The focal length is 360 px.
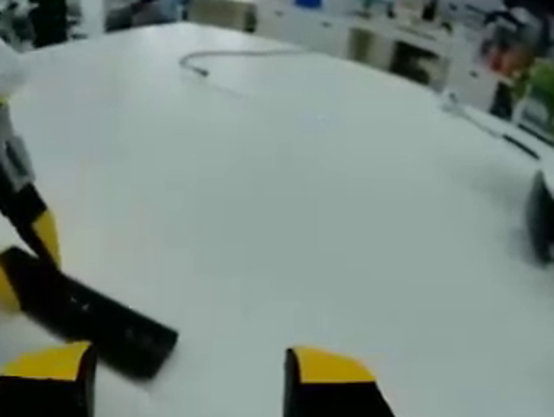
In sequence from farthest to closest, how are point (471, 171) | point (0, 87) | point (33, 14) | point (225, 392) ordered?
point (33, 14) > point (471, 171) > point (225, 392) > point (0, 87)

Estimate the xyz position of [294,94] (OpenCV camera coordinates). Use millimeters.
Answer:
(39, -210, 651)

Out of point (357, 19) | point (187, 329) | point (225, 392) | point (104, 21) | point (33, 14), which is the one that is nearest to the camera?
point (225, 392)

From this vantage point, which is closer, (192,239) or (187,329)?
(187,329)

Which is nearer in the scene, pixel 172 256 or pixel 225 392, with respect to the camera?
pixel 225 392

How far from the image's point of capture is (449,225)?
1.298ft

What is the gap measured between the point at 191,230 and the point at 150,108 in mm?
278

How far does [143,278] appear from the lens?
25.0 cm

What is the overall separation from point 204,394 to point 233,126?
371 millimetres

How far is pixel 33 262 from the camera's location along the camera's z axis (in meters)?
0.217

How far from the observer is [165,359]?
0.203 meters

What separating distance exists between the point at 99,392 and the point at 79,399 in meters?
0.130

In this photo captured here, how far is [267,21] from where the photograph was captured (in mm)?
2501

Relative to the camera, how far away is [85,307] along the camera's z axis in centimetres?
20.2

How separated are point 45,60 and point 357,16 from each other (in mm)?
2620

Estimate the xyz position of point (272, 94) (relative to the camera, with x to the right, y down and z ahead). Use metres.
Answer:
(-0.003, -0.205, 0.632)

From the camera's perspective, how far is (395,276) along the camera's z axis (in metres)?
0.310

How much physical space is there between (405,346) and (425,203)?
0.220m

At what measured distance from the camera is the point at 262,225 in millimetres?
331

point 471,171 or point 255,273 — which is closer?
point 255,273

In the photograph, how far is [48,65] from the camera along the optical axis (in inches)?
23.58

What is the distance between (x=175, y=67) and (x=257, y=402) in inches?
26.22

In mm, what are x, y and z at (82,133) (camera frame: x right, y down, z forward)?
(-241, -93, 396)
